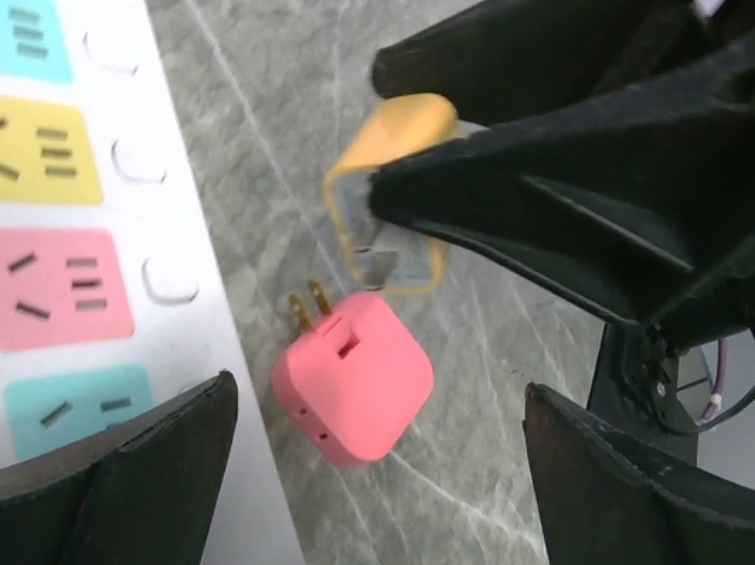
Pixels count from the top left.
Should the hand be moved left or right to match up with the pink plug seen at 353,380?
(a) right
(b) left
b
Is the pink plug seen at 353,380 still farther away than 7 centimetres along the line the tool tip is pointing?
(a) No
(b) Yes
a
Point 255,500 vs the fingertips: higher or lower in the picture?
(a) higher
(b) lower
b
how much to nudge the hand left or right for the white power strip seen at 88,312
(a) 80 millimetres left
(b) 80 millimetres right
a
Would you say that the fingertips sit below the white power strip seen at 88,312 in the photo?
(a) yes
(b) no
a
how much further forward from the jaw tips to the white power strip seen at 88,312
17 millimetres
